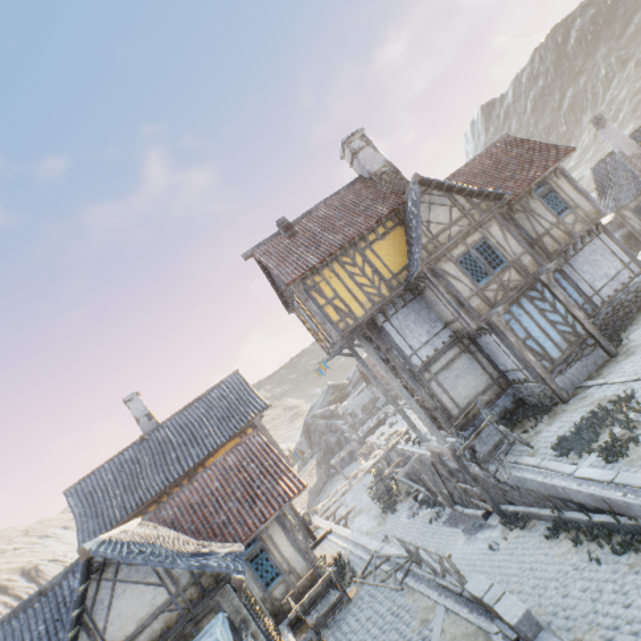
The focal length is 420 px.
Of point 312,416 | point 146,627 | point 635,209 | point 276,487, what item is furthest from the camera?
point 312,416

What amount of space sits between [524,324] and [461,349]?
2851 mm

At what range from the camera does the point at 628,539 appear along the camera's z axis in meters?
9.53

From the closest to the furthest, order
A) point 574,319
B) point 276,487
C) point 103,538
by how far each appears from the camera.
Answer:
point 103,538 → point 574,319 → point 276,487

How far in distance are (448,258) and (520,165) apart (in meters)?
6.80

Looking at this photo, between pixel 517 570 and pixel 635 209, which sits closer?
pixel 517 570

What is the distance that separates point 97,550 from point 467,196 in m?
16.5

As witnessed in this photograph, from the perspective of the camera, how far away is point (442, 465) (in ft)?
64.6

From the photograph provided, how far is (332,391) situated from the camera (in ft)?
226

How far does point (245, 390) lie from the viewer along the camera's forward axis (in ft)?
81.0

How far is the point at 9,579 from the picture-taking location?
217ft

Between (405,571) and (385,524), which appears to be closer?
(405,571)

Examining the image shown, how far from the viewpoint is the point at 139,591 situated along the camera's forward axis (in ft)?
37.6

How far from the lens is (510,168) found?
61.7ft

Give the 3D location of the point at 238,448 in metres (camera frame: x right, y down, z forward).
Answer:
(-3.55, 5.54, 19.32)

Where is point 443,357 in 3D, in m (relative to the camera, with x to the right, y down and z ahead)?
(5.23, 1.49, 17.81)

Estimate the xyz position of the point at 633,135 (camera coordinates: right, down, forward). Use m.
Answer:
(19.21, -11.37, 24.20)

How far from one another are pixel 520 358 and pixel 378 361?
17.9 feet

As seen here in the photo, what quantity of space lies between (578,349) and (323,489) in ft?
140

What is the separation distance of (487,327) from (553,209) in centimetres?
656

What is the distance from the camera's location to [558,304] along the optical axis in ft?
52.7

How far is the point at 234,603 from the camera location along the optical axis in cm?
1152

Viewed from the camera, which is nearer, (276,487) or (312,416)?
(276,487)
